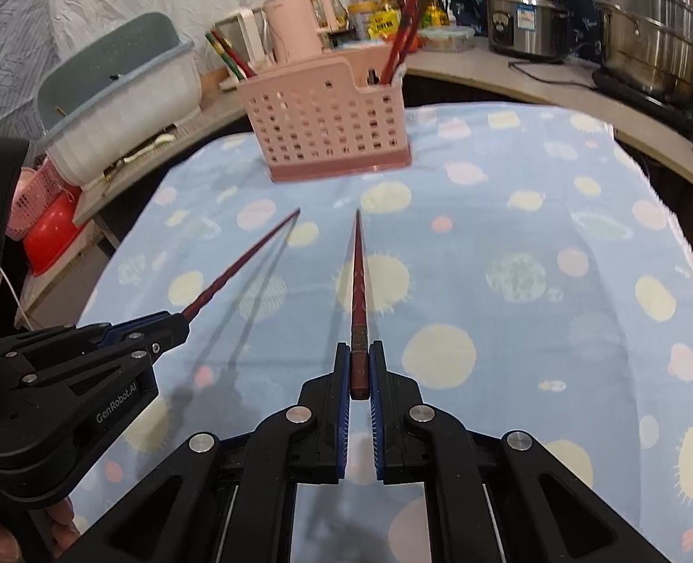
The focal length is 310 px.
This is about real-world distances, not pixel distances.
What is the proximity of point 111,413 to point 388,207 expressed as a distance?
292mm

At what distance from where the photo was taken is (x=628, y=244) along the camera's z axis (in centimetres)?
20.7

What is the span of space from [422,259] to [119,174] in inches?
23.77

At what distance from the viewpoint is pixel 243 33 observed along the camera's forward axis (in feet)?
1.92

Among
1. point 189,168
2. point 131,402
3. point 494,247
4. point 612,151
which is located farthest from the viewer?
point 189,168

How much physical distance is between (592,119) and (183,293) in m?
0.61

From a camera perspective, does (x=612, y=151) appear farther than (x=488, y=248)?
Yes

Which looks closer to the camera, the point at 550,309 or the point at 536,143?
the point at 550,309

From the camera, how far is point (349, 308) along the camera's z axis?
9.86 inches

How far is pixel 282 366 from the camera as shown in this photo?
23.0 cm

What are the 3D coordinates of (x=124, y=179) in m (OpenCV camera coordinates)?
(-0.417, -0.186, 0.457)

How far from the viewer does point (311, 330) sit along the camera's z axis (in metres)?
0.24

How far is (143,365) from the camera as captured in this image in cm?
9.9

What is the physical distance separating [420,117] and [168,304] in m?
0.42

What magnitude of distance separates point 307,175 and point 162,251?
0.710 ft

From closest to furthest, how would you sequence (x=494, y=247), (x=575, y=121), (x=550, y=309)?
(x=550, y=309) < (x=494, y=247) < (x=575, y=121)

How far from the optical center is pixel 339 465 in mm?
65

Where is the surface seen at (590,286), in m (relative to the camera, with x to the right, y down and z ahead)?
(0.197, 0.005, 0.198)

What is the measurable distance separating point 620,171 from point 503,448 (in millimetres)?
400

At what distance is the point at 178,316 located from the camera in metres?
0.17

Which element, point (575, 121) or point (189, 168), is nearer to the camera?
point (575, 121)

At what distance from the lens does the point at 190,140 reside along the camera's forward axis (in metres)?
0.50

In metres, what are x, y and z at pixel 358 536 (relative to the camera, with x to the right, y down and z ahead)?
(0.005, 0.151, 0.141)
